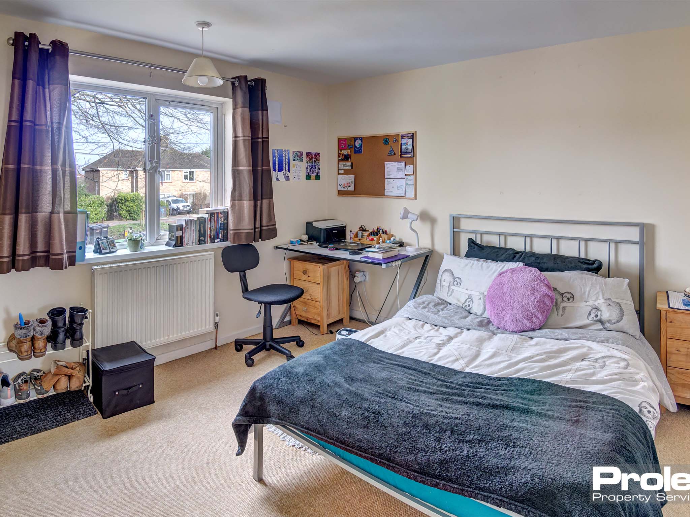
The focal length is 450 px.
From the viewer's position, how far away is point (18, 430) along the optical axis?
8.21 ft

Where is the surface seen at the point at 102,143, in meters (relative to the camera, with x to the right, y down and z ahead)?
(-1.71, -0.81, 3.16)

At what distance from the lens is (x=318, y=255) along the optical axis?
13.3 ft

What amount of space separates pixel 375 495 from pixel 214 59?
3.33 m

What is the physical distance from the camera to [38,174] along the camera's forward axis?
2.66 metres

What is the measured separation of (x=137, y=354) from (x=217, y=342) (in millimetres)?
1000

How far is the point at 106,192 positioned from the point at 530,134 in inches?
124

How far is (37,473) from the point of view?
7.09ft

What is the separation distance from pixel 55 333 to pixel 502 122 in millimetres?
3453

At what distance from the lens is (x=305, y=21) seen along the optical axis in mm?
2736

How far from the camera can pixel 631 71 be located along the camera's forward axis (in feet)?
9.68

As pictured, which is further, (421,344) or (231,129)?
(231,129)

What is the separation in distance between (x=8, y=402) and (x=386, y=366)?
2.33m

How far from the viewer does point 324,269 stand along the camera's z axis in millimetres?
4000

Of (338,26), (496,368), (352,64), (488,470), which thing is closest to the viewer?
(488,470)

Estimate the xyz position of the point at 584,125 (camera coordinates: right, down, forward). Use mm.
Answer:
(1685, -939, 3146)

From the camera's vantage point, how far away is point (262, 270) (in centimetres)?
415

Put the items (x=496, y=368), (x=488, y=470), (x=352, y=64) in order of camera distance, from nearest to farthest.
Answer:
(x=488, y=470) < (x=496, y=368) < (x=352, y=64)

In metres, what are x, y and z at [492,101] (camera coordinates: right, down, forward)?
(1.16, -1.24, 3.52)

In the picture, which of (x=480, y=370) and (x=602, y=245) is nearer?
(x=480, y=370)

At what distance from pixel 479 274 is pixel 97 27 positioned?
299 cm

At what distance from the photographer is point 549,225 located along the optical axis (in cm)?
334

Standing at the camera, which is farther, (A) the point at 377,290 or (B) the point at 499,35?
(A) the point at 377,290
